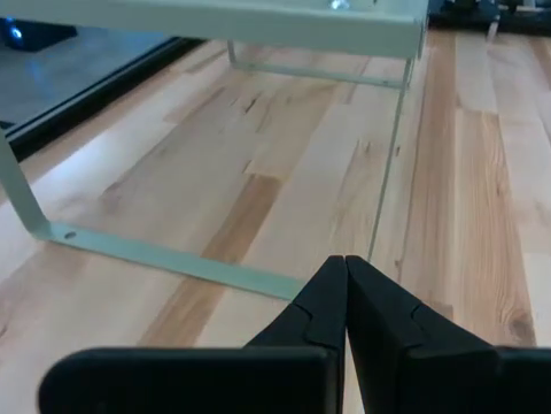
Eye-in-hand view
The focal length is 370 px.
Question: What depth would a depth sensor at the camera report for pixel <64, 101>? Roughly is fine. Use a full sentence.
Answer: Relative to the camera, pixel <64, 101> sits at a depth of 39 cm.

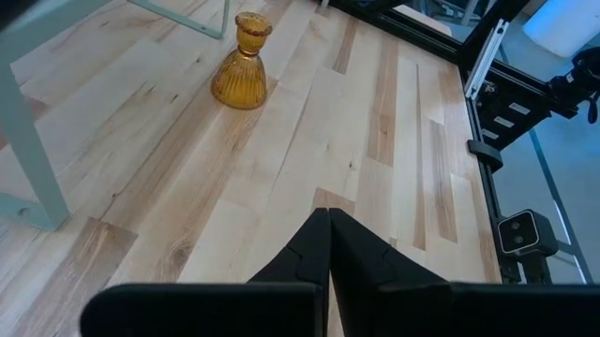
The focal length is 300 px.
Question: What depth would a depth sensor at the camera report for pixel <74, 18>? Roughly is fine. Use a full sentence.
Answer: Relative to the camera, pixel <74, 18> sits at a depth of 16 cm.

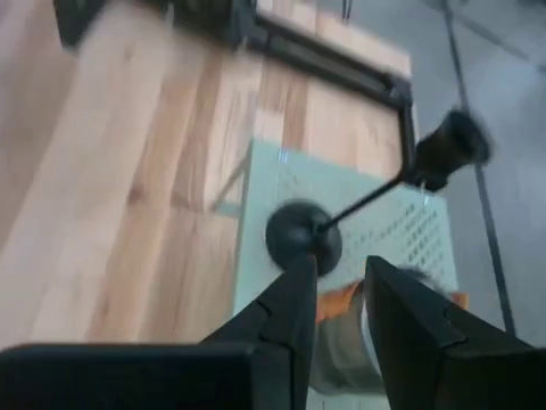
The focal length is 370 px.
Question: What depth would a depth sensor at the camera report for pixel <532, 335>? Roughly is fine. Use a full sentence.
Answer: Relative to the camera, pixel <532, 335> sits at a depth of 185 cm.

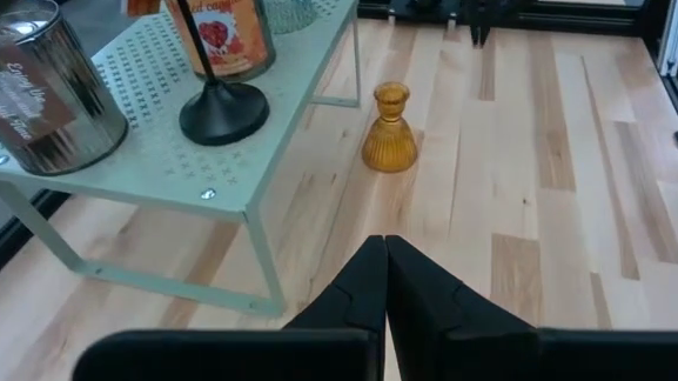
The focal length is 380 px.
Question: What depth would a depth sensor at the camera report for pixel <44, 259>? Roughly is fine. Use a full sentence.
Answer: Relative to the camera, pixel <44, 259> sits at a depth of 42 cm.

